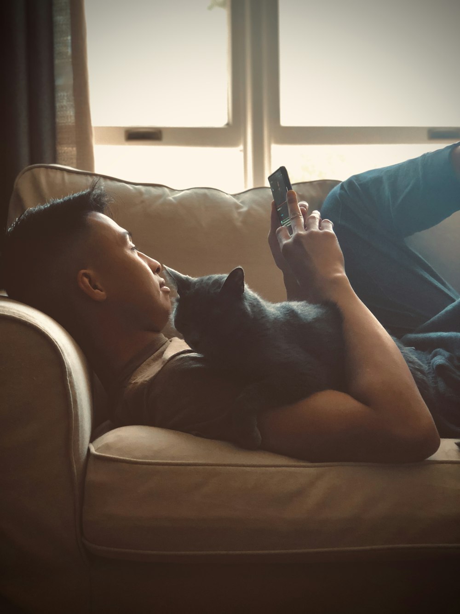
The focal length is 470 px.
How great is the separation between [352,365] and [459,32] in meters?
2.54

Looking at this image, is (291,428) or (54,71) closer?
(291,428)

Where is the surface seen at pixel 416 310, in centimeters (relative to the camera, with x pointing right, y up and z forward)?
(48, -1, 122)

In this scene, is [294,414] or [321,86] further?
[321,86]

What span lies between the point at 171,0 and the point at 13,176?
122 centimetres

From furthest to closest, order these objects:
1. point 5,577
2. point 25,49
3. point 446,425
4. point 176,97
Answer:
point 176,97 → point 25,49 → point 446,425 → point 5,577

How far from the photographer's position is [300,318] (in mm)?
914

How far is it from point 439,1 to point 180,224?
2191 millimetres

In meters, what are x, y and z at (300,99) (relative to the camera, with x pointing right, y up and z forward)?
(0.36, 1.05, 2.41)

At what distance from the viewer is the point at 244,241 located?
4.60 feet

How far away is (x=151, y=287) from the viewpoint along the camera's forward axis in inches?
38.9

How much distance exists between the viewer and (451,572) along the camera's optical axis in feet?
2.56

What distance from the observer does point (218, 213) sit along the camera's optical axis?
1.44 metres

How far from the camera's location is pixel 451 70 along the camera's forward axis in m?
2.53

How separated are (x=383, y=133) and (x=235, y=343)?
1997 mm

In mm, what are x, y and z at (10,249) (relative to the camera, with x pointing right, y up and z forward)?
(-469, 123, 1013)

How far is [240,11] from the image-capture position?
232 centimetres

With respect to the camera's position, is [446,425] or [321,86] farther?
[321,86]

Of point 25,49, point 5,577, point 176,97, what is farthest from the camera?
point 176,97

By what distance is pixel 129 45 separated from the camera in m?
2.26

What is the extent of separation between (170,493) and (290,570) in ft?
0.76

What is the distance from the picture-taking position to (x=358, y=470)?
758 mm

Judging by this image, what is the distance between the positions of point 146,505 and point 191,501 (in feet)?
0.22
